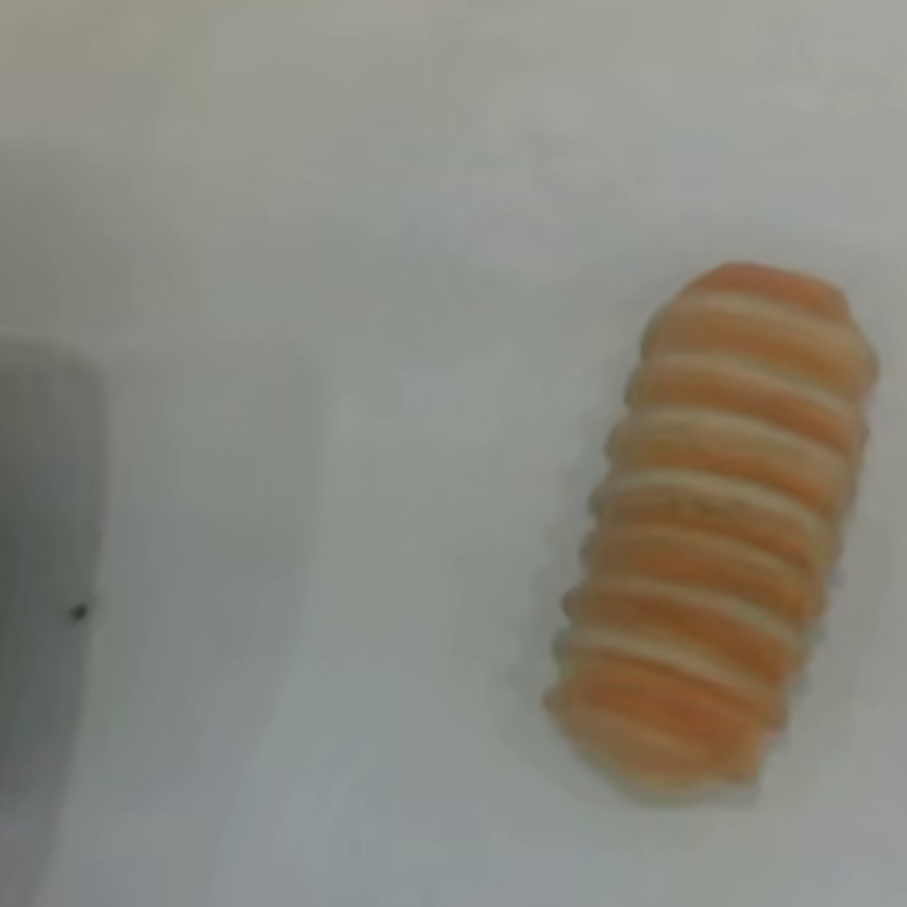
sensor-to-bread at [724, 497] distance (millimeters): 419
gripper opening for the bread at [724, 497] (millimeters): 59
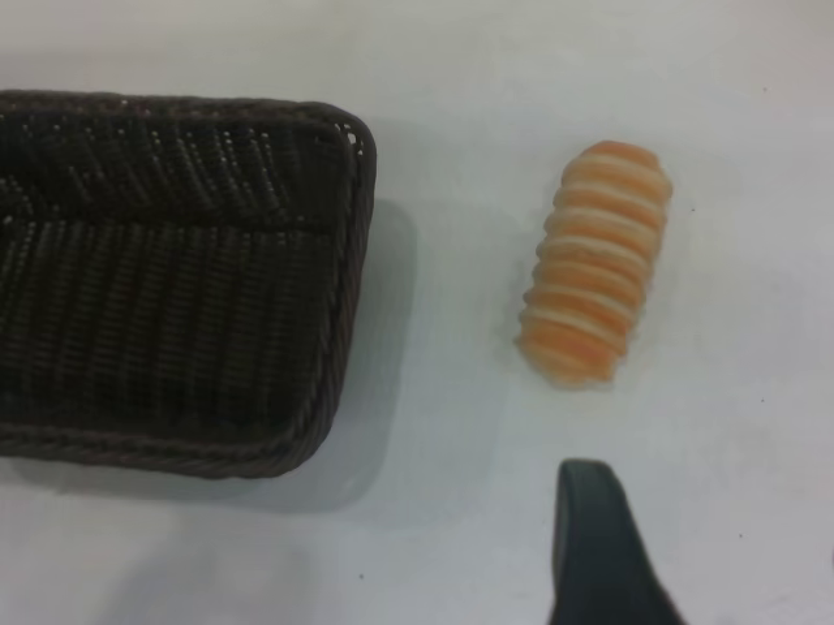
sensor-to-bread at [597, 250] distance (millimeters): 417
